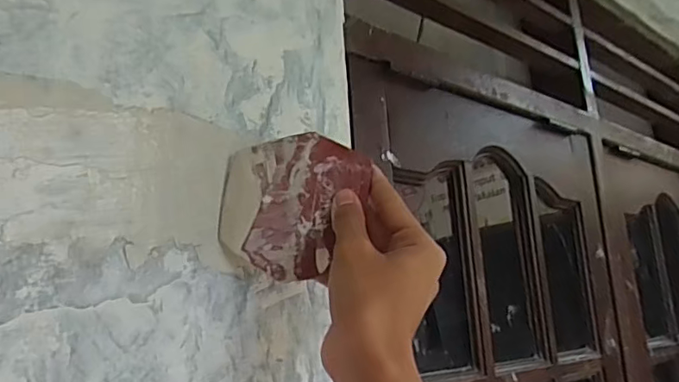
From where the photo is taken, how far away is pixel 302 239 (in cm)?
36.1

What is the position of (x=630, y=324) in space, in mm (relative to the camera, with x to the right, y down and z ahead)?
(410, 191, 817)

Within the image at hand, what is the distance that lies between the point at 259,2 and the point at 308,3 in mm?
51

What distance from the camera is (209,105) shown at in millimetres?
379

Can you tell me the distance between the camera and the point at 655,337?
891mm

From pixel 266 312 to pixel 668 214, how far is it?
0.901m

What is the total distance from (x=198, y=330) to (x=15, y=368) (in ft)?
0.346

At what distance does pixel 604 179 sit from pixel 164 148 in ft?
2.278

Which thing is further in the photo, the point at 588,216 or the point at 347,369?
the point at 588,216

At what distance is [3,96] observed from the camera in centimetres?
28.9

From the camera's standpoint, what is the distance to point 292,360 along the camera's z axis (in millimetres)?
387

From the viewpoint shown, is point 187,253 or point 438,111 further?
point 438,111

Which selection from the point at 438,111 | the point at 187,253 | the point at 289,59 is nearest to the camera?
the point at 187,253

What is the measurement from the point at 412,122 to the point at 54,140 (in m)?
0.367

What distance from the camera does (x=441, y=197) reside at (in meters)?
0.625

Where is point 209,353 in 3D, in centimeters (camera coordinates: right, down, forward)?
(-8.3, 10.3, 34.3)

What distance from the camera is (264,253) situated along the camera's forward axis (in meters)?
0.358

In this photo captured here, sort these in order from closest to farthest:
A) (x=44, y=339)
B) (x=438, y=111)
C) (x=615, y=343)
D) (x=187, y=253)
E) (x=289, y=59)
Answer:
(x=44, y=339), (x=187, y=253), (x=289, y=59), (x=438, y=111), (x=615, y=343)

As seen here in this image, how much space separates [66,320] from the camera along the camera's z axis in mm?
288

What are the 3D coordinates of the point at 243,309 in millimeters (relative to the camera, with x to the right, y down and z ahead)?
(-65, 80, 367)

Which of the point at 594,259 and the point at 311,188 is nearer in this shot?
the point at 311,188

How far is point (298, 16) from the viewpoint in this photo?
0.452 metres

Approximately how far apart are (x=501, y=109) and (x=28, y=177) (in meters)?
0.570
